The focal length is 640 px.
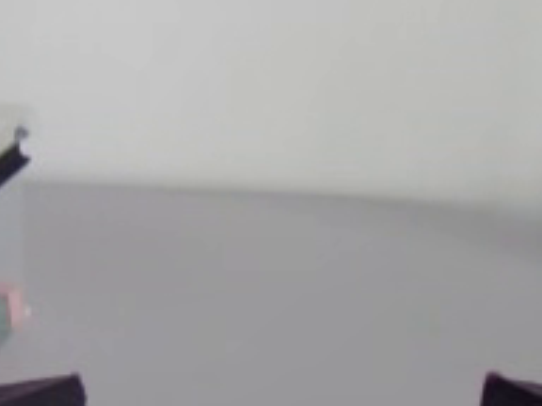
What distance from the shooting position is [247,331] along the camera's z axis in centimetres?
51.6

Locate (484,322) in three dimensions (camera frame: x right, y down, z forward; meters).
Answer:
(0.186, 0.104, 0.534)

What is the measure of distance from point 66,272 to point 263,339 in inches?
8.18

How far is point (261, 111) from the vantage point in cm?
73.3

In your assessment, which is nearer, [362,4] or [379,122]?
[362,4]

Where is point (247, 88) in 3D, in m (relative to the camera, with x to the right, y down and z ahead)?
(-0.027, -0.130, 0.722)

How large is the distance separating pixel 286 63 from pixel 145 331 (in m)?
0.348

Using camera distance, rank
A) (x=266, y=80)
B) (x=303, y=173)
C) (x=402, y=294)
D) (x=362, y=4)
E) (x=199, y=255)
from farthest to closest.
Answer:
(x=303, y=173) > (x=266, y=80) > (x=362, y=4) > (x=199, y=255) > (x=402, y=294)

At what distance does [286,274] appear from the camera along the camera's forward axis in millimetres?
598

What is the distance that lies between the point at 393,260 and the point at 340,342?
149 mm

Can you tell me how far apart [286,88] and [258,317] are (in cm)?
29.4

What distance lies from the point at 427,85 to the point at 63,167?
0.451 meters

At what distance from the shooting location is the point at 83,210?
2.313 feet

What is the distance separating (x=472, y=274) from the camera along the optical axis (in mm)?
605

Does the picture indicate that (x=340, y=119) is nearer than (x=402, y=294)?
No

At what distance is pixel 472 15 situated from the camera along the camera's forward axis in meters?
0.671

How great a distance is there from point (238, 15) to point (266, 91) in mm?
93

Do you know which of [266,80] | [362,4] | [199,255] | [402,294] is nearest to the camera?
[402,294]

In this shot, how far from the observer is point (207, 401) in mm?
436

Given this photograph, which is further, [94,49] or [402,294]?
[94,49]

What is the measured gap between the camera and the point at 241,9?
0.684 metres

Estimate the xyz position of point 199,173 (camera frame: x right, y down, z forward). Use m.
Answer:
(-0.087, -0.036, 0.770)

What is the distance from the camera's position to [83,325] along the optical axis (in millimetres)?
512
